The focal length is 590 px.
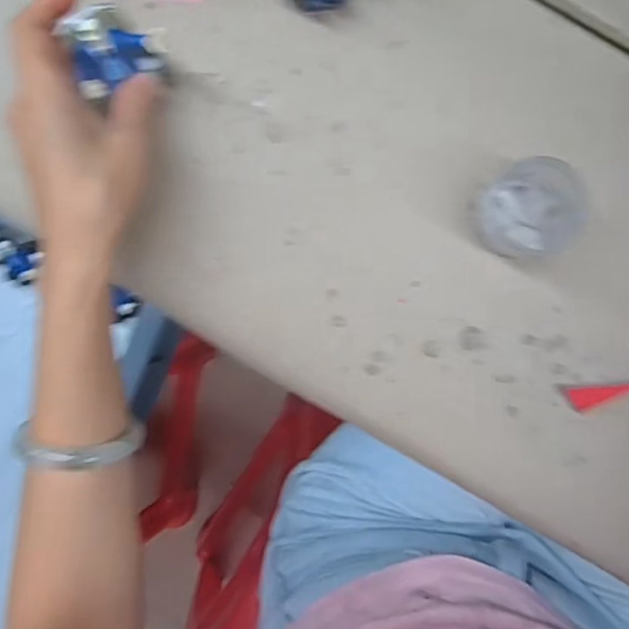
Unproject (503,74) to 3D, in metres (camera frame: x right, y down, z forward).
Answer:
(0.115, -0.146, 0.349)

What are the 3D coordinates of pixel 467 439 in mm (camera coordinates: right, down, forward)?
(88, 72, 349)

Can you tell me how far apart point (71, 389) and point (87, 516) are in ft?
0.226

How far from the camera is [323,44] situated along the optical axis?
1.157 feet

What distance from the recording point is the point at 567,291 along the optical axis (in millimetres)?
347

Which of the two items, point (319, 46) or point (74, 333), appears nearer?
point (74, 333)

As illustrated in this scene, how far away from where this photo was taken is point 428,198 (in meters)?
0.348

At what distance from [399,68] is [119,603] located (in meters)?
0.347

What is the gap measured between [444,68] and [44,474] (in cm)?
32.2

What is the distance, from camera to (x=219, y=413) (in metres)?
1.084

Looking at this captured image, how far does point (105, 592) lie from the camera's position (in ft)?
1.067

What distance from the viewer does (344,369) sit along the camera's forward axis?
34.9cm

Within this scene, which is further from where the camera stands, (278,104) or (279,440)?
(279,440)

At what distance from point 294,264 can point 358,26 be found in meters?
0.154

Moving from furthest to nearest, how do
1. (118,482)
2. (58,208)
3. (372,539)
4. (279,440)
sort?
(279,440) > (372,539) > (118,482) > (58,208)

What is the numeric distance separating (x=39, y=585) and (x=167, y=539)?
0.795 metres

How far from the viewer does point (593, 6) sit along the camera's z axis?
334mm

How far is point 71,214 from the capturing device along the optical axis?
0.286m

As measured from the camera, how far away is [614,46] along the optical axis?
1.112 ft

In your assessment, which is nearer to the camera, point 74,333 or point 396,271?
point 74,333

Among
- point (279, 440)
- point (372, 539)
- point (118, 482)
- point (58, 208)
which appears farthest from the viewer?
point (279, 440)

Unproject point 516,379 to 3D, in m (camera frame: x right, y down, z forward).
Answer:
(0.118, 0.037, 0.349)

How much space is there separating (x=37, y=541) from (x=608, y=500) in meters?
0.314
